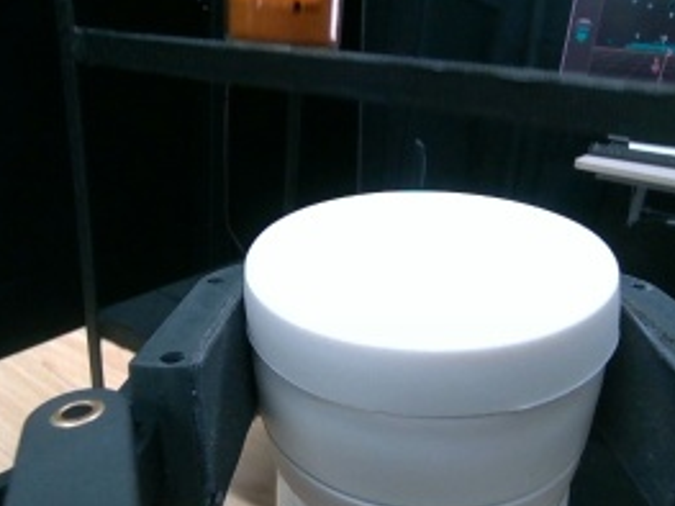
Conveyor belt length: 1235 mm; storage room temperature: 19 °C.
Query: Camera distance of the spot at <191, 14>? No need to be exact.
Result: 1.4 metres.
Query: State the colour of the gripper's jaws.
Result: The gripper's jaws are black.
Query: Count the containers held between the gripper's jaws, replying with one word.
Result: One
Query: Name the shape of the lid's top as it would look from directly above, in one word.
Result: Circle
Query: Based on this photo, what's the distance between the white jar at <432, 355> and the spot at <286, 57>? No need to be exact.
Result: 0.2 metres.
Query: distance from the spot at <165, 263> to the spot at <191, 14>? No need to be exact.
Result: 0.6 metres.
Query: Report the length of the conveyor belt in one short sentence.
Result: The conveyor belt is 1235 mm long.
